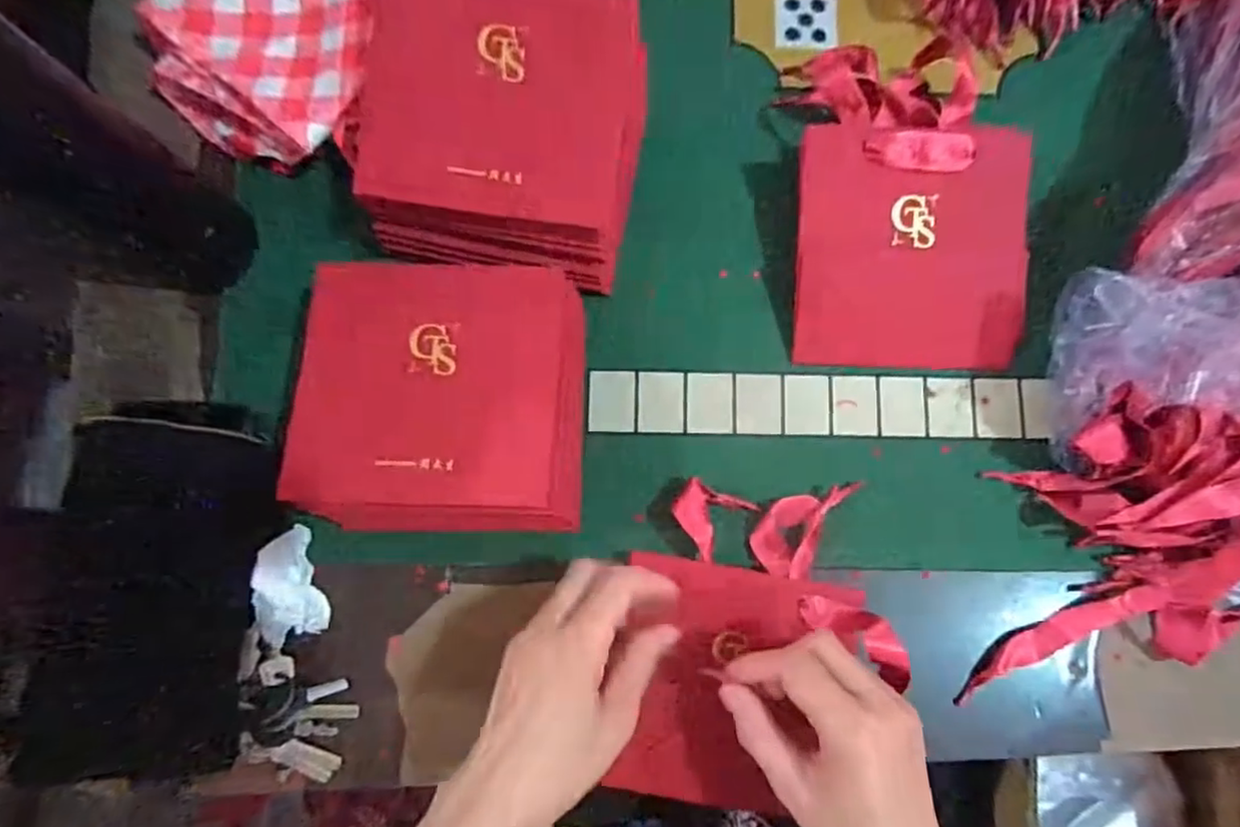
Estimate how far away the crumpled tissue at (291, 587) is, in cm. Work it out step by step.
Edges: (292, 525), (320, 634)
True span ≈ 6.6 cm
Apparent span = sqrt((320 - 292)^2 + (634 - 525)^2) = 113 px
Focal length ≈ 650 px
Depth = focal length * true span / apparent span = 650 * 6.6 / 113 = 38.0 cm
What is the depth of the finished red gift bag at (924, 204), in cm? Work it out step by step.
Edges: (932, 39), (932, 370)
True span ≈ 20.8 cm
Apparent span = 370 - 39 = 331 px
Depth = focal length * true span / apparent span = 650 * 20.8 / 331 = 40.8 cm
